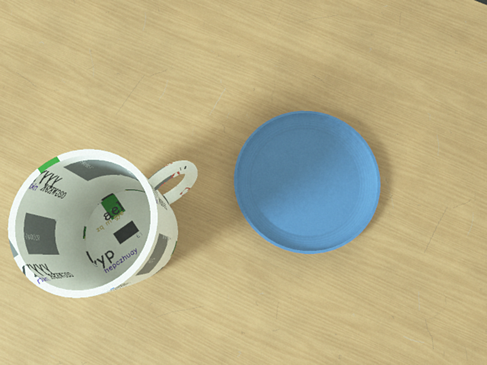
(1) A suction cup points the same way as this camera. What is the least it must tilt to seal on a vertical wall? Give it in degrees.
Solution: Approx. 78°.
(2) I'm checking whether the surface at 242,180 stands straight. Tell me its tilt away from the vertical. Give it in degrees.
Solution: Approx. 66°.
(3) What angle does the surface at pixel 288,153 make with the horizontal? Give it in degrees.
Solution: Approx. 0°.
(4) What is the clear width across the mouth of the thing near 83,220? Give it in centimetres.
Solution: Approx. 8.7 cm.
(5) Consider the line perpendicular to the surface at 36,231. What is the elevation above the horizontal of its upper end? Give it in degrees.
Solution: Approx. 1°.
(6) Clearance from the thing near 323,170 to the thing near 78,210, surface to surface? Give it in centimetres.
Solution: Approx. 4.1 cm.
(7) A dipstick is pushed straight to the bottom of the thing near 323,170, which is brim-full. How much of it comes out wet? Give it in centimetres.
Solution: Approx. 0.7 cm.
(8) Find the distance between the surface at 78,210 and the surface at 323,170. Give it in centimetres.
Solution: Approx. 22.0 cm.
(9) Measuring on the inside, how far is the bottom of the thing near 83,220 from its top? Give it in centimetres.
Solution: Approx. 10.5 cm.
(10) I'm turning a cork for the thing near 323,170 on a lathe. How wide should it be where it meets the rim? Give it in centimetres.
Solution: Approx. 12.9 cm.
